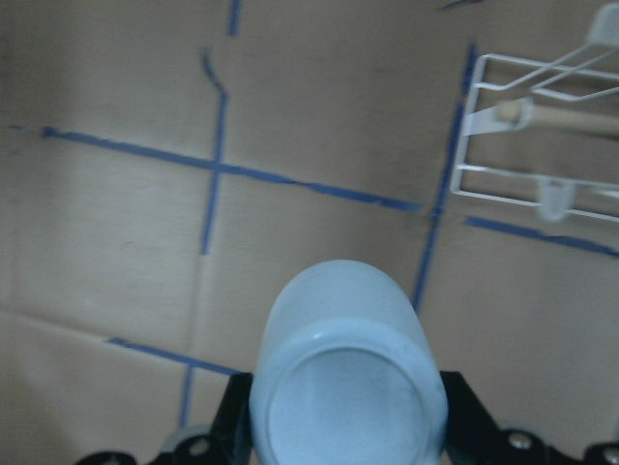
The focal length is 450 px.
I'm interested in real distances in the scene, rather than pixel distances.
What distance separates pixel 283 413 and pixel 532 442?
64mm

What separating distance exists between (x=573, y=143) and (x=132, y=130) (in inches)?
17.90

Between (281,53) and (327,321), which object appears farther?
(281,53)

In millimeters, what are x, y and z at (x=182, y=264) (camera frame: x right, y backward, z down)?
(-153, -516, 41)

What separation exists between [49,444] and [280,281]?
407 millimetres

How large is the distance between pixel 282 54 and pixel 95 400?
0.485 metres

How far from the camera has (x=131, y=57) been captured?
1.567ft

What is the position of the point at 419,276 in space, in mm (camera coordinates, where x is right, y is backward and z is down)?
(111, -475, 50)

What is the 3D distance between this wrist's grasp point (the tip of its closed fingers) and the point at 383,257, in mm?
325

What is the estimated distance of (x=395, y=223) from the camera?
18.44 inches

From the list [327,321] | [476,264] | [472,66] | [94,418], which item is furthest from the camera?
[94,418]

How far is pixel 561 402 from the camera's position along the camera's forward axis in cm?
47.7

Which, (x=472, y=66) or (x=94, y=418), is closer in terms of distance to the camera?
(x=472, y=66)

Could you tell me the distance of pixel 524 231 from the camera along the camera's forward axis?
1.473 feet

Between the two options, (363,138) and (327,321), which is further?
(363,138)

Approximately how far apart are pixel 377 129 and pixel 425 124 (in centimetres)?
4.7

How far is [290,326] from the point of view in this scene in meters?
0.135

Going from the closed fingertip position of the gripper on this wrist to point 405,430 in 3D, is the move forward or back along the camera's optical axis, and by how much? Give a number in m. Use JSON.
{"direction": "back", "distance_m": 0.032}

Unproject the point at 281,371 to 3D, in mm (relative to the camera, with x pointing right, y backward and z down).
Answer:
(-9, -125, 40)

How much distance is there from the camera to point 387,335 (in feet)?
0.413

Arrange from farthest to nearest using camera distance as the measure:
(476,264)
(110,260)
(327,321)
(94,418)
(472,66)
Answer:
(94,418)
(110,260)
(476,264)
(472,66)
(327,321)

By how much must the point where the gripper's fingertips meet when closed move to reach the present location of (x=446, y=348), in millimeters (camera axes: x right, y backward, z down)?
(132, -326, 69)

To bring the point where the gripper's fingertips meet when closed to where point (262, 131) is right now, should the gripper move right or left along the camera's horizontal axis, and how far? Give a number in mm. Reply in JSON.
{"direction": "left", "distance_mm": 66}

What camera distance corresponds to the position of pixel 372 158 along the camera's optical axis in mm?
459

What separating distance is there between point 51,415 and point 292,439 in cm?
60.5

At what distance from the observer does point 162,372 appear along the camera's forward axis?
0.549 meters

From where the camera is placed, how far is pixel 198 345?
1.750 ft
